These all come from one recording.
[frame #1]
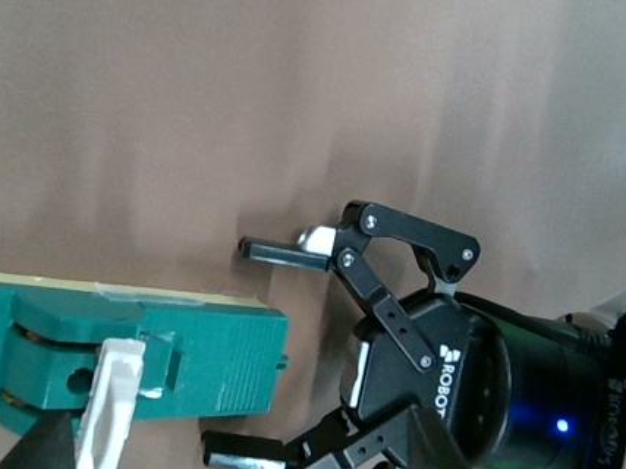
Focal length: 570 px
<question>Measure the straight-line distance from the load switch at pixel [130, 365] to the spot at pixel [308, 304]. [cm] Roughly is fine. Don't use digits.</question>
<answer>thirteen centimetres</answer>
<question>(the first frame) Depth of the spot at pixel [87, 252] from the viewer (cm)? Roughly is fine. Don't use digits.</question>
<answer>twenty-two centimetres</answer>
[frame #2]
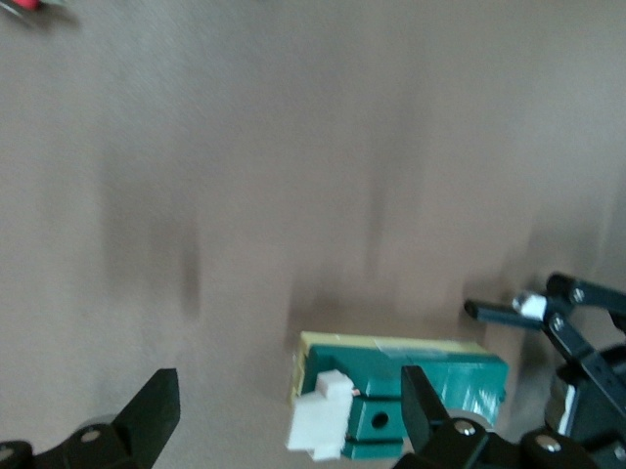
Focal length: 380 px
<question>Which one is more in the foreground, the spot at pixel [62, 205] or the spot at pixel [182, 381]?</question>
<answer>the spot at pixel [62, 205]</answer>
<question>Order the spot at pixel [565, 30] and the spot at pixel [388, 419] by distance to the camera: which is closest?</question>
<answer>the spot at pixel [388, 419]</answer>
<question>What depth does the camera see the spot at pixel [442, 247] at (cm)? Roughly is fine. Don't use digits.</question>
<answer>twenty-two centimetres</answer>
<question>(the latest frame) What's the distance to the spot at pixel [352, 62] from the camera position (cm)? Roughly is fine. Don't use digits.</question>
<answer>nineteen centimetres</answer>
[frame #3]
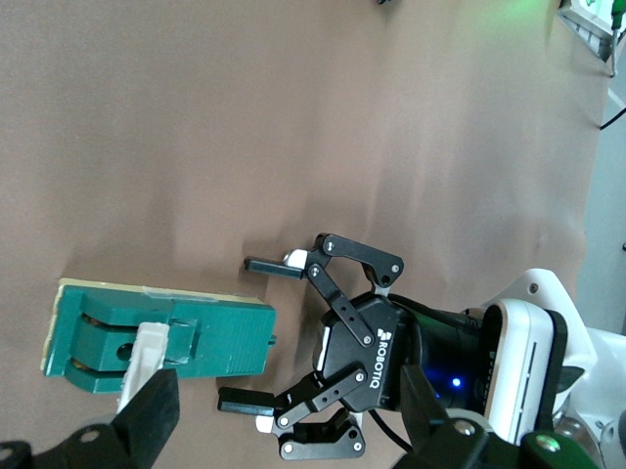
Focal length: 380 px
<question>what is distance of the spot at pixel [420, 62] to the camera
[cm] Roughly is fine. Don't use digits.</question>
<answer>thirty-three centimetres</answer>
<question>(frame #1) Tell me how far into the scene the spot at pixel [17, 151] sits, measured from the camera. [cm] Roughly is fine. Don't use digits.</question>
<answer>twenty centimetres</answer>
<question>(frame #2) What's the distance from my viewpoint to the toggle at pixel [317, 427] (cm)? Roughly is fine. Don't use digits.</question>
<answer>seventeen centimetres</answer>
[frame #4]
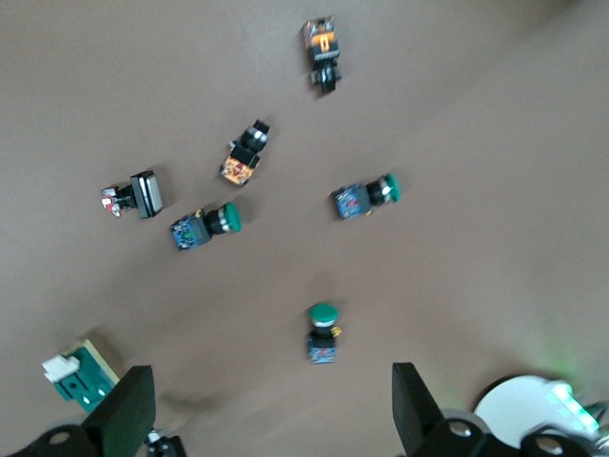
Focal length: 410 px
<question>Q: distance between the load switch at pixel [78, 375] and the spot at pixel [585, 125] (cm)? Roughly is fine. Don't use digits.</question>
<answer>seventy-three centimetres</answer>
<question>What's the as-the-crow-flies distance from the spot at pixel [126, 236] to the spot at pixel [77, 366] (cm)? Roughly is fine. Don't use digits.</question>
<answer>seventeen centimetres</answer>
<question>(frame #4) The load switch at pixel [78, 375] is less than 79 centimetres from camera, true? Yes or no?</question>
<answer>yes</answer>
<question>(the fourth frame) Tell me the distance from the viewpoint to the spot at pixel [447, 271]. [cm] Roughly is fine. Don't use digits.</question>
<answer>fifty-eight centimetres</answer>
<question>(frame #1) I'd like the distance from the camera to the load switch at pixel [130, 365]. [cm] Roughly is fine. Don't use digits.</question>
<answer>seventeen centimetres</answer>
